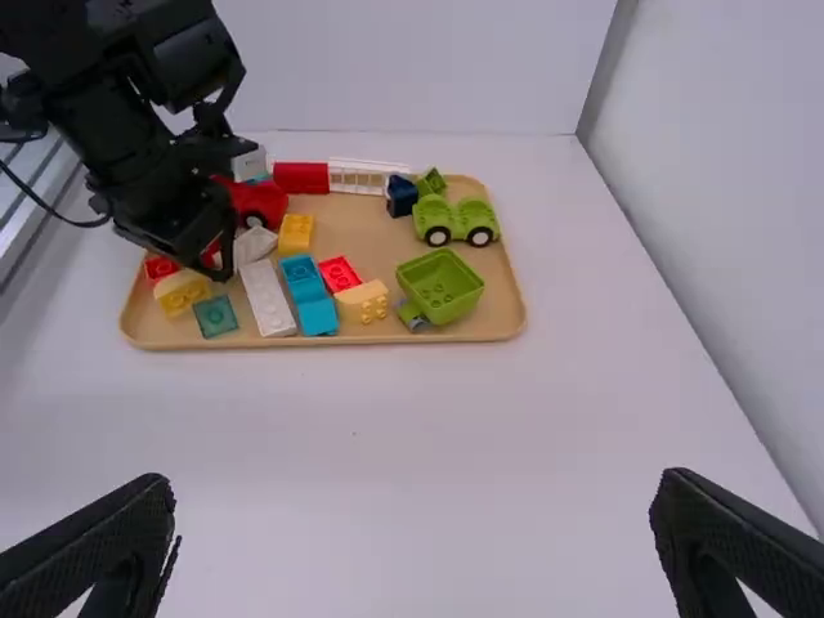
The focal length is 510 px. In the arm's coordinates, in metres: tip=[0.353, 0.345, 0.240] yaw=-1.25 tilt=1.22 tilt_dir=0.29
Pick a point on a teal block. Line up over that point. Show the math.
Teal block: at (215, 317)
Where the gripper would land: below the picture
Offset right in the picture ≈ -0.162 m
Offset up in the picture ≈ 0.279 m
Picture right, in the arm's axes = (cos(yaw), sin(yaw)) = (cos(-1.25), sin(-1.25)) = (0.315, -0.949)
Picture up, in the arm's axes = (-sin(yaw), cos(yaw)) = (0.949, 0.315)
Move = offset right × picture right + offset up × picture up = -0.162 × (0.315, -0.949) + 0.279 × (0.949, 0.315) = (0.214, 0.242) m
Target = tip + move = (0.353, 0.345) + (0.214, 0.242) = (0.567, 0.587) m
Distance to move = √(0.214² + 0.242²) = 0.323 m
Lined up to begin with (within 0.02 m)? 0.323 ≥ 0.02, so no
